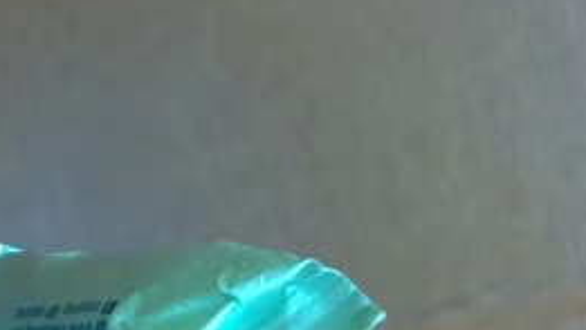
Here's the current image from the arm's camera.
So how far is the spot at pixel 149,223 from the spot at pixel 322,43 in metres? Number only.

0.067

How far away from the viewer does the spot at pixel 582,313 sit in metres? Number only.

0.207

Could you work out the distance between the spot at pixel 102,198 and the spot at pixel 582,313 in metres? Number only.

0.131

